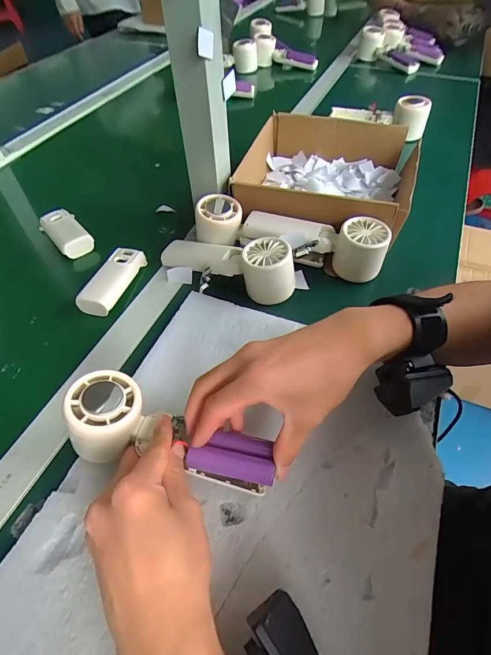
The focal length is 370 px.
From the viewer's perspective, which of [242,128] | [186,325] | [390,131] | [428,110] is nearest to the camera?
[186,325]

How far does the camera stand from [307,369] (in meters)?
0.25

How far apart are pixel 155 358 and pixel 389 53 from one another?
37.83 inches

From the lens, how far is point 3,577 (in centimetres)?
25.5

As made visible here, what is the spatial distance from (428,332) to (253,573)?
0.721 feet

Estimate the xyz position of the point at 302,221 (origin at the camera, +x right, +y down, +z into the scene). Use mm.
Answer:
(69, -128, 445)

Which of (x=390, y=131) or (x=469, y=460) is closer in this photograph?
(x=390, y=131)

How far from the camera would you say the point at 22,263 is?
0.74m

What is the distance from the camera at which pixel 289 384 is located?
0.24 metres

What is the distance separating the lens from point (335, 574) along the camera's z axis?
25.4 cm

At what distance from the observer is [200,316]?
0.40 metres

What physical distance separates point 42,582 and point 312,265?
1.266ft

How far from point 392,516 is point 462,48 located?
3.949ft

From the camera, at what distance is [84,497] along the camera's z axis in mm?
286

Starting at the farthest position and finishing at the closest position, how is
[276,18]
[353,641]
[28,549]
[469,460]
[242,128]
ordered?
[276,18] > [469,460] > [242,128] > [28,549] > [353,641]

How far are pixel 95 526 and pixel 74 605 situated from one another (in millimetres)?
88

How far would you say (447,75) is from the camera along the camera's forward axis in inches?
33.46

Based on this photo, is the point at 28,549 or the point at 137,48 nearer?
the point at 28,549

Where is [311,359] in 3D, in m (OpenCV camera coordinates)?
(0.044, 0.022, 0.249)

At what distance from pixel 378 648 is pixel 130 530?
0.567ft

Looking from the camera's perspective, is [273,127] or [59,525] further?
[273,127]

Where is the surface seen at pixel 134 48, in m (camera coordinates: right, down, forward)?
(-0.342, -0.863, 1.136)

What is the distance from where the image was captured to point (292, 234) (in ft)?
1.40
